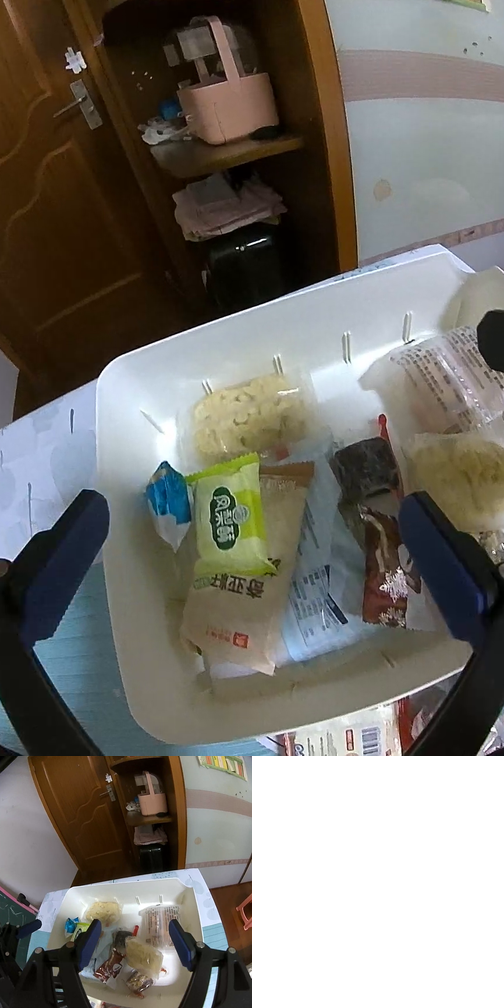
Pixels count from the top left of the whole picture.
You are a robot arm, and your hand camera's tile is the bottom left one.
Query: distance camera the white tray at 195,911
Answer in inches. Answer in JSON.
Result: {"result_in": 7.2}
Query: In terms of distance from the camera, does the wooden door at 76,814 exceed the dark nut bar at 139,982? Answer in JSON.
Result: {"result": true}
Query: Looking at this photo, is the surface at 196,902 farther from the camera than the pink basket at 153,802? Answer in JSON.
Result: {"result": false}
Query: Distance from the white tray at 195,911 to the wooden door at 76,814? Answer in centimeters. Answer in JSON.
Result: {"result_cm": 141.5}
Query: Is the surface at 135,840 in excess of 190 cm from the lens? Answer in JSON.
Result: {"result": false}
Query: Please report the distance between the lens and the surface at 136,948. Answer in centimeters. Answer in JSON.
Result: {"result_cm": 19.1}
